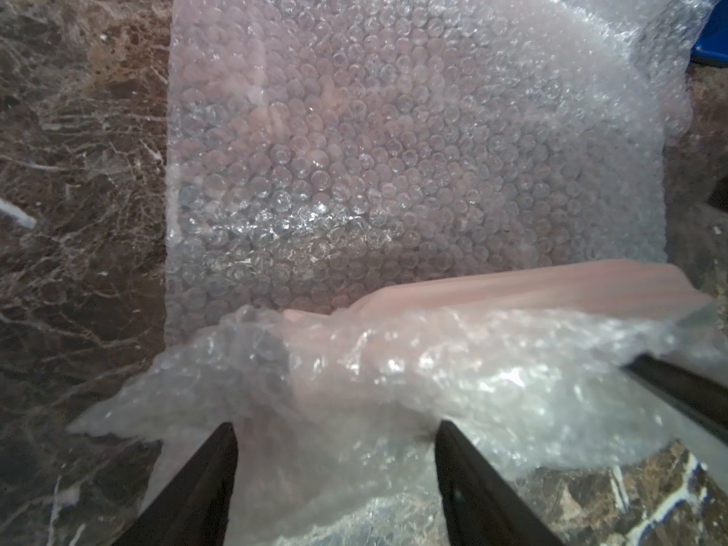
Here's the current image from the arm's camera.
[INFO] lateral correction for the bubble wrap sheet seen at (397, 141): right: 35 mm
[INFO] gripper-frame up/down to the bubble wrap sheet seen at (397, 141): up: 69 mm
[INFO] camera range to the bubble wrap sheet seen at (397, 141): 169 mm
